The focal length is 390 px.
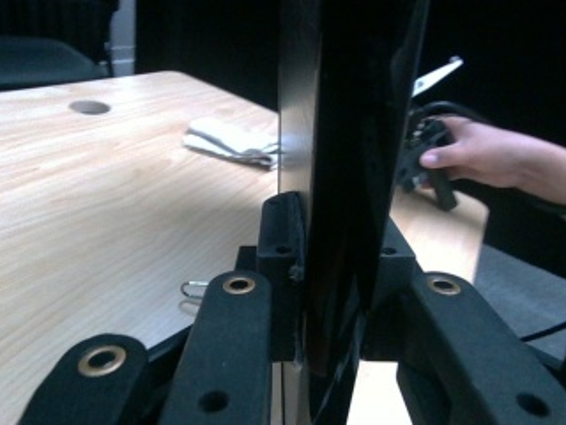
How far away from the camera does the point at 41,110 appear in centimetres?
47.5

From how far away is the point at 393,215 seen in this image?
0.456 m

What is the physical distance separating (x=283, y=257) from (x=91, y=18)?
2.535 meters

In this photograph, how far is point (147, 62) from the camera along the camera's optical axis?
1.473m

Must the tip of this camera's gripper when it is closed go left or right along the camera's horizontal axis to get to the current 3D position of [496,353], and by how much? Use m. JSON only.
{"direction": "right", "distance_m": 0.022}

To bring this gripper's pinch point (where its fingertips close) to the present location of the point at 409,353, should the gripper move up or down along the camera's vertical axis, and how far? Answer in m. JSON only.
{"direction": "down", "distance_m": 0.021}

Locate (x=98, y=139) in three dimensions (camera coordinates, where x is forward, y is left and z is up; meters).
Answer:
(0.450, 0.217, 0.086)

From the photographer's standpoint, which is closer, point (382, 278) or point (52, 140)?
point (382, 278)

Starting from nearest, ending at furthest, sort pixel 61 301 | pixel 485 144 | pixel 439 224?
pixel 61 301
pixel 485 144
pixel 439 224

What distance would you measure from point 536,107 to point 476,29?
264 mm

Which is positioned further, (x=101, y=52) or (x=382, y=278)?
(x=101, y=52)

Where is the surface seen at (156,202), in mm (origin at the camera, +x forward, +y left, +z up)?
(371, 122, 9)

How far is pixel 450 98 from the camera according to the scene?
110.8cm

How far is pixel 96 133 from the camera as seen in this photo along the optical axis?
0.459 metres

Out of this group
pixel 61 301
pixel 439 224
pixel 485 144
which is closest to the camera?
pixel 61 301

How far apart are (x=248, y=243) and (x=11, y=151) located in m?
0.264

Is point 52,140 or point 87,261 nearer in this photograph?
point 87,261

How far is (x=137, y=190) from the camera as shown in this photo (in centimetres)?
38.1

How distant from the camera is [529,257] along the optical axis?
1.271m

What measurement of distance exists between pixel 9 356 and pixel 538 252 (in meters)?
1.432

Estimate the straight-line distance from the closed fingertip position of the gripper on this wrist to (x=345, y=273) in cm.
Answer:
4.6

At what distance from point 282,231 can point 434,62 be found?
1.168 m

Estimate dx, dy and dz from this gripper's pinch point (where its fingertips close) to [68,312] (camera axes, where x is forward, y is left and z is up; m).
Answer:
(0.137, 0.151, -0.058)

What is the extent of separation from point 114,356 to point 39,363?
206 millimetres

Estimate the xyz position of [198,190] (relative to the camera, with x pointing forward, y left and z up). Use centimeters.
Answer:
(40.6, 8.9, 2.3)

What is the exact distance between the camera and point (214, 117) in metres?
0.579

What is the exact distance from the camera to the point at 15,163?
37.1 centimetres
